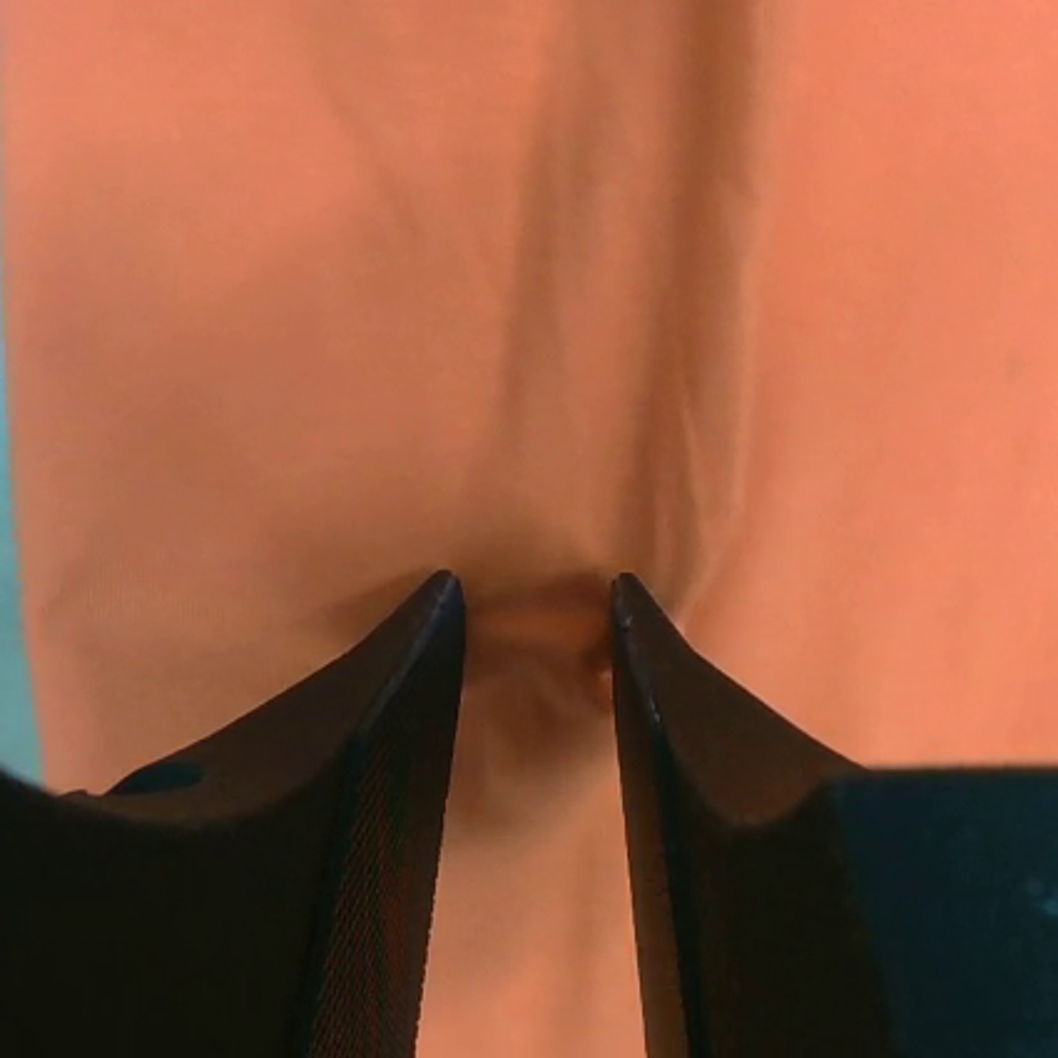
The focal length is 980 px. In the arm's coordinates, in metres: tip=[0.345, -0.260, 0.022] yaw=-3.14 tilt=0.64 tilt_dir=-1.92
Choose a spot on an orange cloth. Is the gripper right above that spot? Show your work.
Orange cloth: at (750, 235)
Going straight down, the gripper lands at: (524, 585)
Offset right in the image ≈ 0.034 m
Offset up in the image ≈ 0.053 m
Image right, in the arm's axes = (cos(yaw), sin(yaw)) = (cos(-3.14), sin(-3.14)) = (-1.000, -0.002)
Image up, in the arm's axes = (-sin(yaw), cos(yaw)) = (0.002, -1.000)
Move = offset right · image right + offset up · image up = 0.034 · (-1.000, -0.002) + 0.053 · (0.002, -1.000) = (-0.034, -0.053) m
New position = tip + move = (0.345, -0.260) + (-0.034, -0.053) = (0.311, -0.313) m
Length of the move = √((-0.034)² + (-0.053)²) = 0.063 m
Lined up (within 0.02 m)? 0.063 ≥ 0.02, so no
